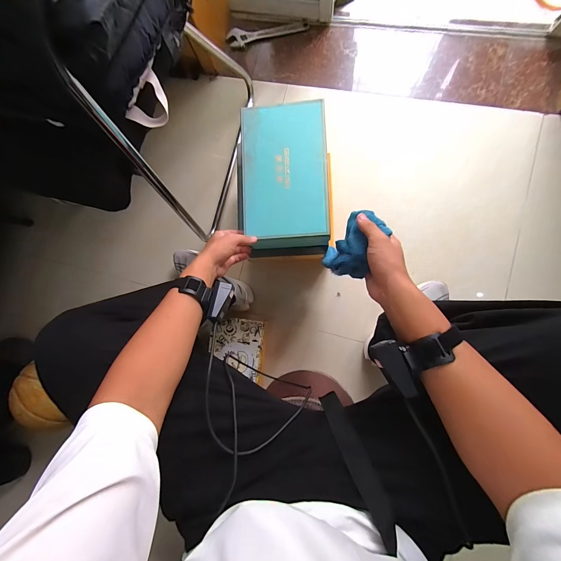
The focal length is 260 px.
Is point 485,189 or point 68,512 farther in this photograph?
point 485,189

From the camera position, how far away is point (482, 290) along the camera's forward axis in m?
0.780

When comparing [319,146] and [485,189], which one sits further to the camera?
[485,189]

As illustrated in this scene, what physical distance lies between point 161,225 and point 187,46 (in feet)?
2.034

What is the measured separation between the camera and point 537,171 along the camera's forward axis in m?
0.789

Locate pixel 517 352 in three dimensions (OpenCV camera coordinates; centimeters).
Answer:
(33.1, 10.0, 36.6)

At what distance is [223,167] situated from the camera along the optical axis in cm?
94.2

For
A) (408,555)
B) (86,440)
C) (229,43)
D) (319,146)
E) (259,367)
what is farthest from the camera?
(229,43)

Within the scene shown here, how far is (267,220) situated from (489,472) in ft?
1.655

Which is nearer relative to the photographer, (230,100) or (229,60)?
(229,60)

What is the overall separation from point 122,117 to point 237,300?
19.02 inches

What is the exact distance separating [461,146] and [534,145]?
20.3 centimetres

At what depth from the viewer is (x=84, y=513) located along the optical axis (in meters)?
0.218

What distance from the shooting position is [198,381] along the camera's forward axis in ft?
1.444

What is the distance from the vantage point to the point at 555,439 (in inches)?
10.15

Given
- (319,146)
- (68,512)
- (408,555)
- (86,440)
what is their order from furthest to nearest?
(319,146) → (408,555) → (86,440) → (68,512)

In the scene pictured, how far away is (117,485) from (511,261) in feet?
3.319

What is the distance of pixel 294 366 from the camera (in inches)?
33.61

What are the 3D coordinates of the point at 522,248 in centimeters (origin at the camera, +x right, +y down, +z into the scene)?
(70.1, -9.3, 76.0)

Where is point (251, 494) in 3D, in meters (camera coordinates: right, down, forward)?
(-0.040, 0.295, 0.361)

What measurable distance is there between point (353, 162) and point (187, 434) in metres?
0.861

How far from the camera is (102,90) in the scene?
40.0 cm

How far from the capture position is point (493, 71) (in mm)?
849
